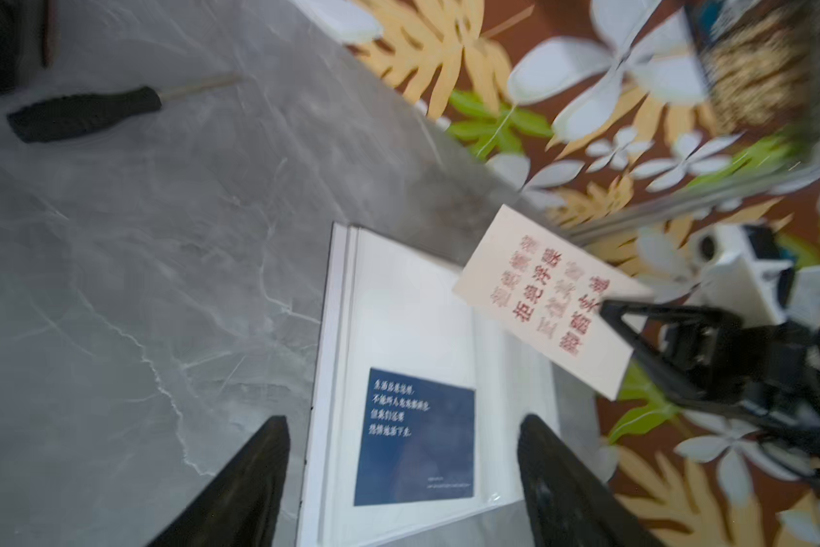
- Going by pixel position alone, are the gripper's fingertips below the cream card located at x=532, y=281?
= Yes.
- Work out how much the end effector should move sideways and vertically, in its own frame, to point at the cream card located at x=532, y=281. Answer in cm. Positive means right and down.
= (11.1, 5.9)
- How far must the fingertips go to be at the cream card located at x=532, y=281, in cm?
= 21.5
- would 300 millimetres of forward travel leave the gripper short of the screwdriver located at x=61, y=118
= No.
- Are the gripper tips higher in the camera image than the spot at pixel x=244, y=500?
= Yes.
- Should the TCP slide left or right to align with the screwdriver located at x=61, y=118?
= left
